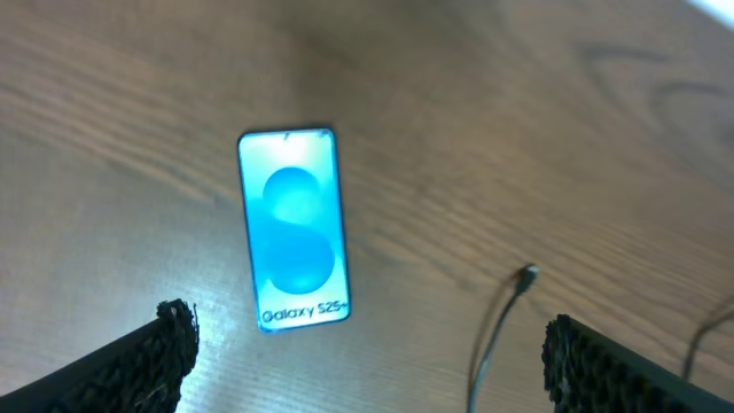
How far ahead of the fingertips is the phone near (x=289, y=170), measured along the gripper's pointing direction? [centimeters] 20.6 cm.
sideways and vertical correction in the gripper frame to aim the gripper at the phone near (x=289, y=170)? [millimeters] 63 mm left, 31 mm down.
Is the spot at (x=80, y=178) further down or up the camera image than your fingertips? Up.
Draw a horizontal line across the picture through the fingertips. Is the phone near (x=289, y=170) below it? No.
